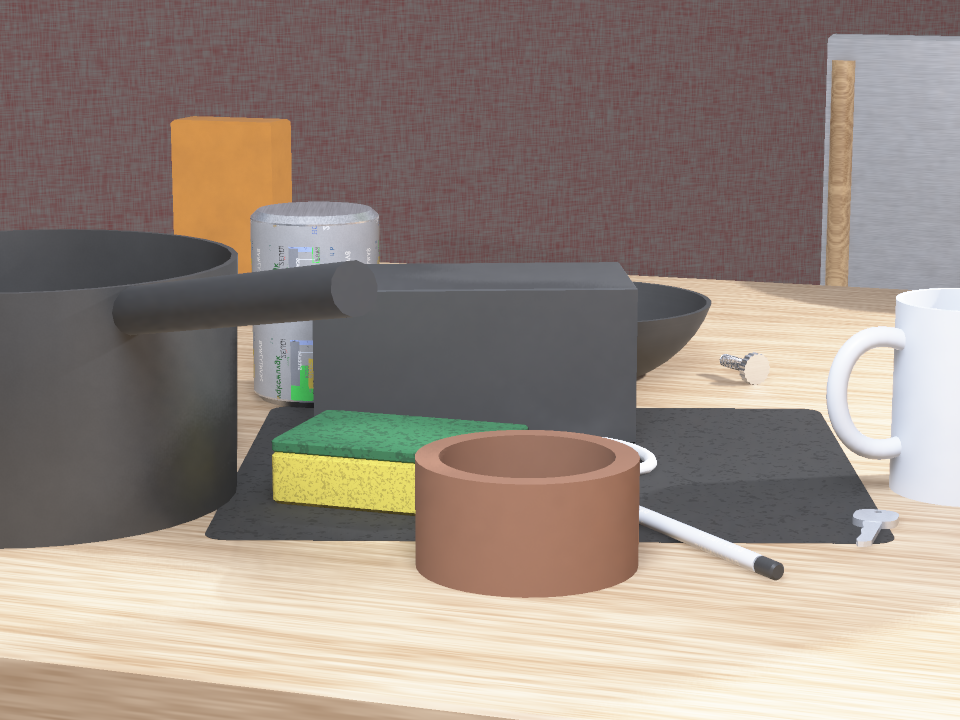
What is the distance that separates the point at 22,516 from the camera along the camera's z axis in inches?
37.47

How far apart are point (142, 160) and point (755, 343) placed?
337.6cm

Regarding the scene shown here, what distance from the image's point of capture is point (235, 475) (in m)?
1.045

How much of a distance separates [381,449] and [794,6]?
4.346m

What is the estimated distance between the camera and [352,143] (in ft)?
15.807

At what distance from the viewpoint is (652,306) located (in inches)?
53.98

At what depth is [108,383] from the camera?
3.124ft

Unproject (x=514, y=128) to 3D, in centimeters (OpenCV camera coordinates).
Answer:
(7.9, -53.3, 496.1)

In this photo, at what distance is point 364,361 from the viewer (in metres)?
1.130

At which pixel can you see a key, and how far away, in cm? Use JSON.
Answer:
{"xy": [873, 524], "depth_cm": 98.1}

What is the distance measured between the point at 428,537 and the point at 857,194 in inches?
69.07

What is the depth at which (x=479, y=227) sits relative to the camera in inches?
195.81

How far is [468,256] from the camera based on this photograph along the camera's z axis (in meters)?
4.976

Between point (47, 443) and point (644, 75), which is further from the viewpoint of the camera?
point (644, 75)

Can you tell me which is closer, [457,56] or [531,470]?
[531,470]

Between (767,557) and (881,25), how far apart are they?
454.4 centimetres

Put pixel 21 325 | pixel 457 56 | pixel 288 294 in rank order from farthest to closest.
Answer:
pixel 457 56, pixel 21 325, pixel 288 294

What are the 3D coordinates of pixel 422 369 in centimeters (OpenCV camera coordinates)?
(-3.0, 0.5, 113.2)
